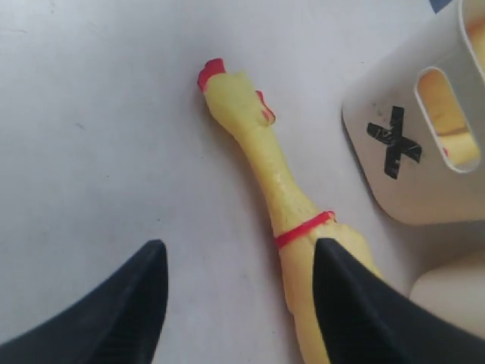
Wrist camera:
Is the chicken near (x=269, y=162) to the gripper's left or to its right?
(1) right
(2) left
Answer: (1) right
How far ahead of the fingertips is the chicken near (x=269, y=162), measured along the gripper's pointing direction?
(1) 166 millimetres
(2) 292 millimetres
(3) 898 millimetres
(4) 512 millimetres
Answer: (1) 166 millimetres
